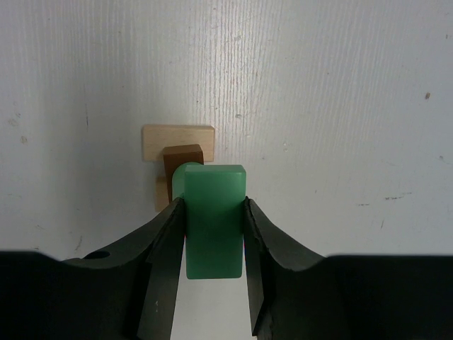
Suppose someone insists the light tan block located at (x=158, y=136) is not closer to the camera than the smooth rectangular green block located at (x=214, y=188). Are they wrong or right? Right
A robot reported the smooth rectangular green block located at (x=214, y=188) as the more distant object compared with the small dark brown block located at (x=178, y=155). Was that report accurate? No
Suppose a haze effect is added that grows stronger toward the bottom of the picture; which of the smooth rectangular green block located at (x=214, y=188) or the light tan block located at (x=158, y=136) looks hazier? The smooth rectangular green block
